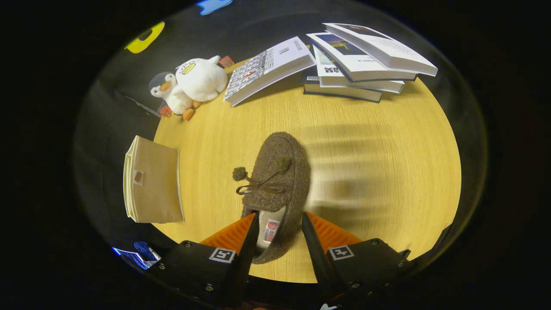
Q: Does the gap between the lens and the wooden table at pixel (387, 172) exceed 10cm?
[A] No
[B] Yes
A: [B]
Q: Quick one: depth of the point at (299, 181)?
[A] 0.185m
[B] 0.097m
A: [A]
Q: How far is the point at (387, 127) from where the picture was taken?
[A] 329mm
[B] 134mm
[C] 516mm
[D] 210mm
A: [D]
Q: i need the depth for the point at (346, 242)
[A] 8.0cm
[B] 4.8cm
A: [A]
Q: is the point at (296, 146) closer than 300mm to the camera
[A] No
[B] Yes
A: [B]
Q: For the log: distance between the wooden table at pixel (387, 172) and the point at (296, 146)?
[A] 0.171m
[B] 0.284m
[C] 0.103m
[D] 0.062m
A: [A]
